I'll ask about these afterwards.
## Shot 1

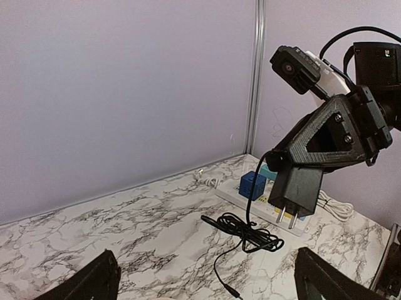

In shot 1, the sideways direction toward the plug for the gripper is right.
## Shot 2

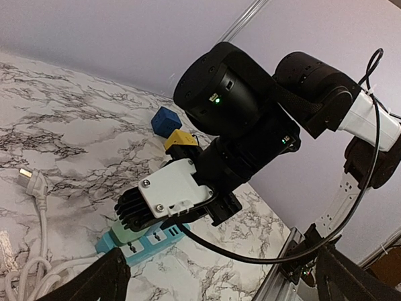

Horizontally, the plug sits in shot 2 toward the left.
